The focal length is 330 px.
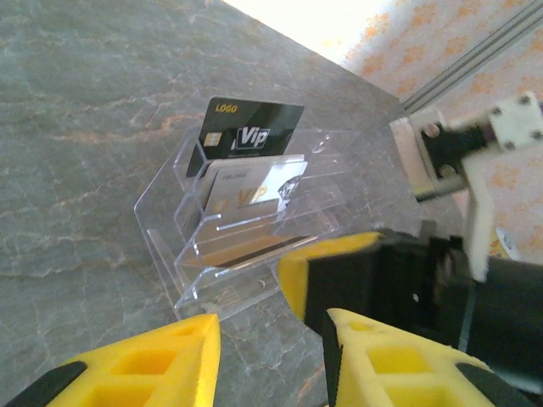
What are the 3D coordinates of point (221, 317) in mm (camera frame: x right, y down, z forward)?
(-35, 85, 250)

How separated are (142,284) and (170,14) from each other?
0.339m

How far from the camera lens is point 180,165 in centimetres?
20.7

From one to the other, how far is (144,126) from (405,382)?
28.9 cm

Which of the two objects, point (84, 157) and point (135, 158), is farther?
point (135, 158)

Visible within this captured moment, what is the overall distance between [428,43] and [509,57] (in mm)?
178

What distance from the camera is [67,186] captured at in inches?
8.97

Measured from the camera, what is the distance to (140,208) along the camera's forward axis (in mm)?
253

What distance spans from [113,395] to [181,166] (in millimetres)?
160

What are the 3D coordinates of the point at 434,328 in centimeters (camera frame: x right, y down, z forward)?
(6.7, 5.0, 13.2)

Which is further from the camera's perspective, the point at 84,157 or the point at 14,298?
the point at 84,157

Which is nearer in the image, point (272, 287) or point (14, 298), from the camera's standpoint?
point (14, 298)

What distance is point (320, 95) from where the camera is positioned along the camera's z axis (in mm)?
555

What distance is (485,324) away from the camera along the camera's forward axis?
13.6 centimetres

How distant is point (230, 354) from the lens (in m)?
0.241

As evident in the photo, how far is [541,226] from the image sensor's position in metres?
0.639

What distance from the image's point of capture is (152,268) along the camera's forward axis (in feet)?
0.776

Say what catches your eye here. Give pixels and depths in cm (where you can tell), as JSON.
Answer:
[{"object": "black card", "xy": [250, 127], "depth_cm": 21.5}, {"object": "clear acrylic stand", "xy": [247, 230]}]
